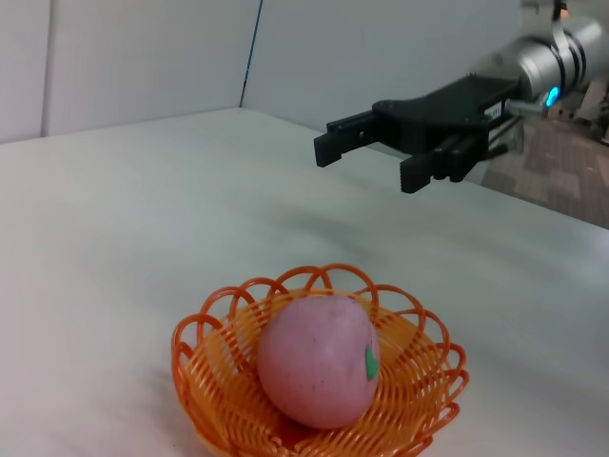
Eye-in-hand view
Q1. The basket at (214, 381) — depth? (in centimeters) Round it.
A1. 27 cm

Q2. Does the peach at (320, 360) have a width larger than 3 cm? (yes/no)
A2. yes

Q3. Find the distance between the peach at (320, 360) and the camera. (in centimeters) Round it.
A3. 25 cm

